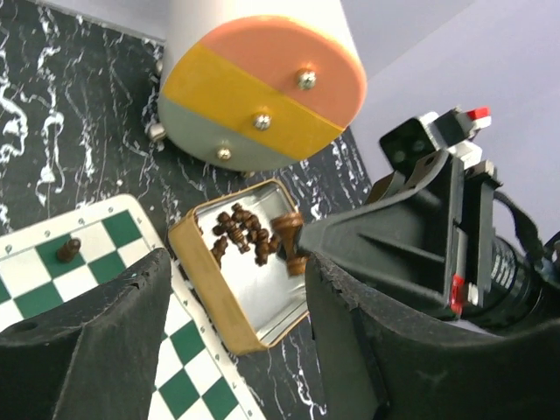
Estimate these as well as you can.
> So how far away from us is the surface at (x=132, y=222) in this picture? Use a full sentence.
The surface at (x=132, y=222) sits 42cm from the camera.
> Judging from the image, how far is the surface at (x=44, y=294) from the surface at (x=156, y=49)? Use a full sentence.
The estimated distance from the surface at (x=156, y=49) to the surface at (x=44, y=294) is 41cm.
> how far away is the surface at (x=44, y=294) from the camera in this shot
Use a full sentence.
The depth of the surface at (x=44, y=294) is 33cm.
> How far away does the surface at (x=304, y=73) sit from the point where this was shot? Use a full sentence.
The surface at (x=304, y=73) sits 40cm from the camera.
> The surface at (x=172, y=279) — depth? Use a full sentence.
The z-distance from the camera to the surface at (x=172, y=279) is 43cm.
